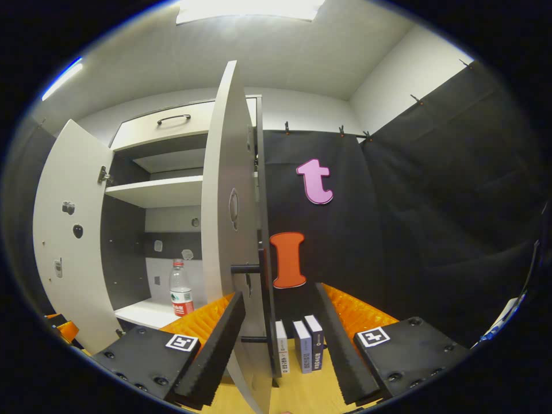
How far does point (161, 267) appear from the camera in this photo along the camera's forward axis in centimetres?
61.8

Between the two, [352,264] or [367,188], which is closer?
[352,264]

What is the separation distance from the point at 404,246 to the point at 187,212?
1.06m

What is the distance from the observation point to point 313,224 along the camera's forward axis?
0.90m

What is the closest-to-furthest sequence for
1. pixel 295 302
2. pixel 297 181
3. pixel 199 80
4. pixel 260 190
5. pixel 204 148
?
pixel 260 190 < pixel 204 148 < pixel 295 302 < pixel 297 181 < pixel 199 80

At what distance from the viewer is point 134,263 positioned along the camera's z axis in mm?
529

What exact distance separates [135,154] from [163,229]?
360 millimetres

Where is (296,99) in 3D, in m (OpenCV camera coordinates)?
(0.232, -1.363, 1.715)

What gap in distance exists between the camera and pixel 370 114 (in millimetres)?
1548

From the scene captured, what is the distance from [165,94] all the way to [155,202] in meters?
1.78

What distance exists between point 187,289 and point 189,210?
1.191 feet

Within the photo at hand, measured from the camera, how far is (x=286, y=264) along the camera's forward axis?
0.82 metres

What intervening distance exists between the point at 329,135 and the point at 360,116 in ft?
3.49

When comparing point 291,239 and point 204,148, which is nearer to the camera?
point 204,148

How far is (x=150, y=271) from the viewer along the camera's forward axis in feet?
2.00

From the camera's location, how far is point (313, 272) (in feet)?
2.74

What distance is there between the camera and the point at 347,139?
1.09 metres

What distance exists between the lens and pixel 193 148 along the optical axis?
52.9cm

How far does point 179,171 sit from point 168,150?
19.2 cm

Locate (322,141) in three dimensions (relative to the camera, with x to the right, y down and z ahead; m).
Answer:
(0.297, -0.472, 1.069)

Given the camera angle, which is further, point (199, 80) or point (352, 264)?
point (199, 80)

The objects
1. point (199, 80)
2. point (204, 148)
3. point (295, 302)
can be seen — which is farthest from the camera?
point (199, 80)

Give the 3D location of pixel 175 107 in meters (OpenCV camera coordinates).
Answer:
(-0.342, -0.391, 0.477)
